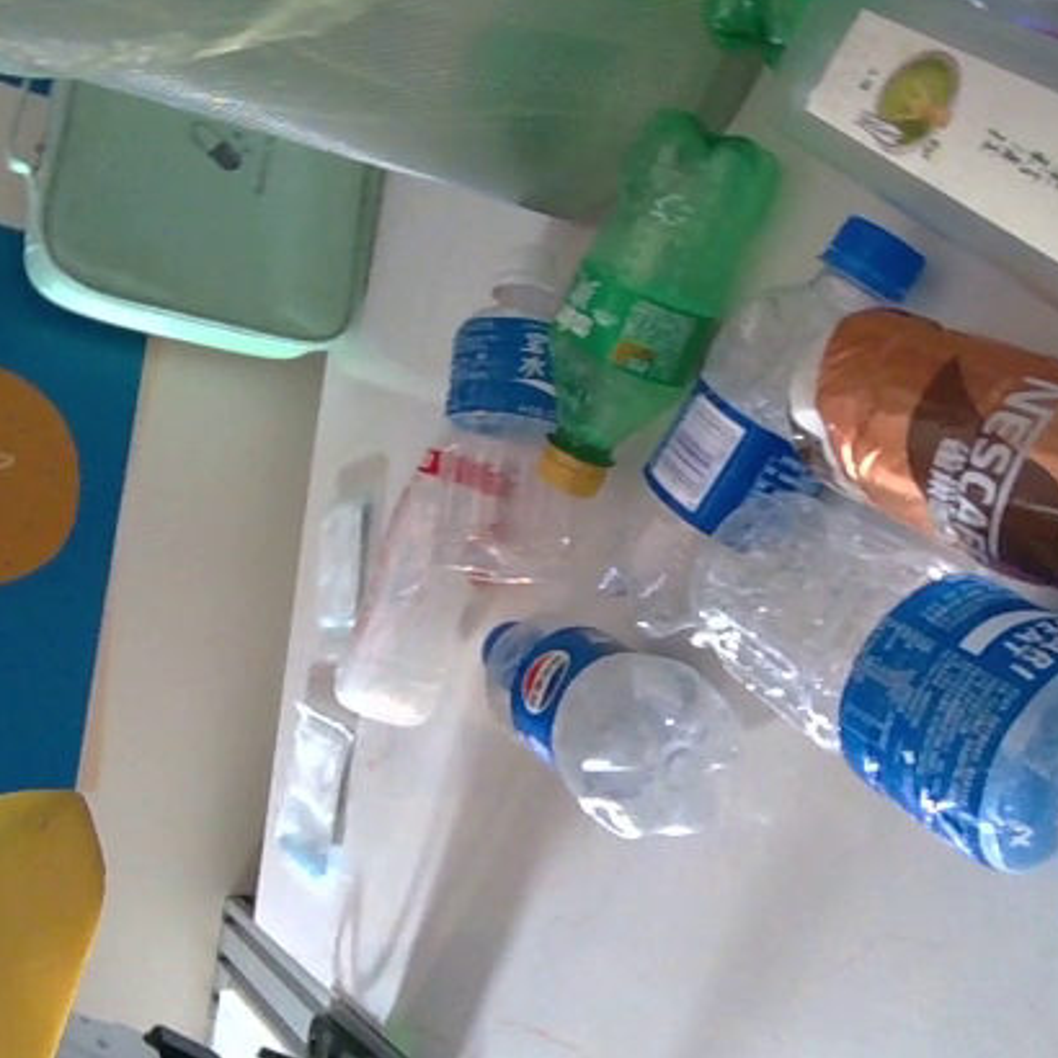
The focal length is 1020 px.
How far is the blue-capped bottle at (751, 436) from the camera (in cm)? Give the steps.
True span ≈ 15.6 cm
Edge pixels: (645, 630), (869, 223)
Span in pixels = √((869 - 645)² + (630 - 223)²) = 465 px
Distance from the camera = focal length × true span / span in pixels = 1020 × 15.6 / 465 = 34.2 cm
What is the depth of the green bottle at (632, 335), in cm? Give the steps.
True span ≈ 15.6 cm
Edge pixels: (563, 491), (720, 138)
Span in pixels = √((720 - 563)² + (491 - 138)²) = 386 px
Distance from the camera = focal length × true span / span in pixels = 1020 × 15.6 / 386 = 41.2 cm
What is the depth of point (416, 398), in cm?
66.5
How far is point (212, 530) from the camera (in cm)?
81.9
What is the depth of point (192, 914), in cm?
79.0
